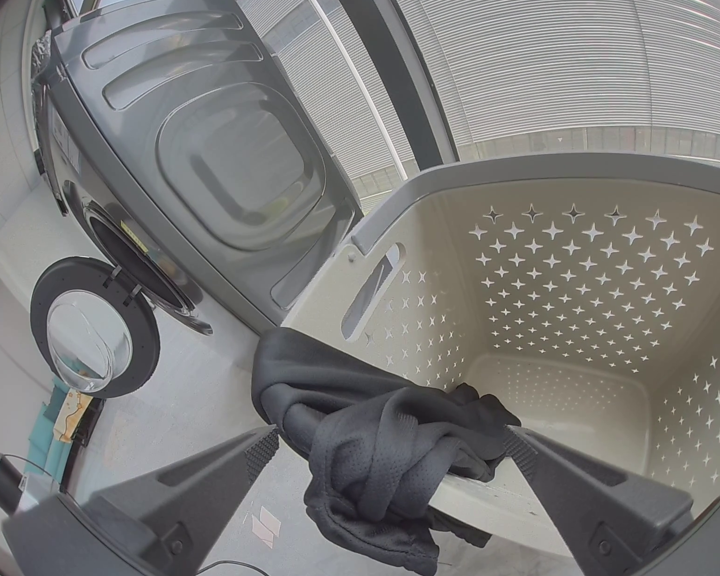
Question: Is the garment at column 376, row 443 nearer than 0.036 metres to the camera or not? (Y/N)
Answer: N

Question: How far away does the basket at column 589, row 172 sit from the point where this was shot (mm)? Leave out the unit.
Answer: 140

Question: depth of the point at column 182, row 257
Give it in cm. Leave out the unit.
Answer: 27

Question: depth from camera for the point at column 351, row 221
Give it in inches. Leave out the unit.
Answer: 22

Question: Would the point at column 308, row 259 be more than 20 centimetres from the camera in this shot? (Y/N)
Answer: Y

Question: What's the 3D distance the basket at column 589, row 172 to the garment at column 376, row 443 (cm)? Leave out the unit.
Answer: 25

